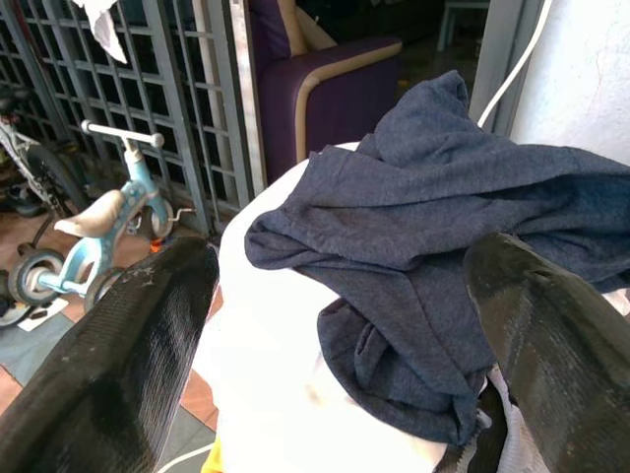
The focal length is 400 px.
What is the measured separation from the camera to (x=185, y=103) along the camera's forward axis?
1.105 meters

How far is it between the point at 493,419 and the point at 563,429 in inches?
5.72

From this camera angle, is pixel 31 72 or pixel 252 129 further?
pixel 31 72

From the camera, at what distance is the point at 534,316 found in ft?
0.237

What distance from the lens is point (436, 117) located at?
0.274 m

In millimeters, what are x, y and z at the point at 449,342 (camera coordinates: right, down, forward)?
(66, 54, 199)

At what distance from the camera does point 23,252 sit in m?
1.171

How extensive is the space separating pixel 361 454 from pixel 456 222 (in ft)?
0.406

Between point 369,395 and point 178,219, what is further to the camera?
point 178,219

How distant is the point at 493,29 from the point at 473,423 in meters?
0.687

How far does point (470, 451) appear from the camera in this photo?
185mm

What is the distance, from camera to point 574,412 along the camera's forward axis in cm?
6.3

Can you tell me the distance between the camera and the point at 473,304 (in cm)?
9.8

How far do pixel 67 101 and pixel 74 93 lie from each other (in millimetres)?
85

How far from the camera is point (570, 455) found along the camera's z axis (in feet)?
0.214

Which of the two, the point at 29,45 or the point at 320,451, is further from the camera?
the point at 29,45

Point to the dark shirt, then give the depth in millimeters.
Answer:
(453, 237), 202 millimeters

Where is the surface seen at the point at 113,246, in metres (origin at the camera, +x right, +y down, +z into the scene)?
(-0.566, 0.034, 1.090)
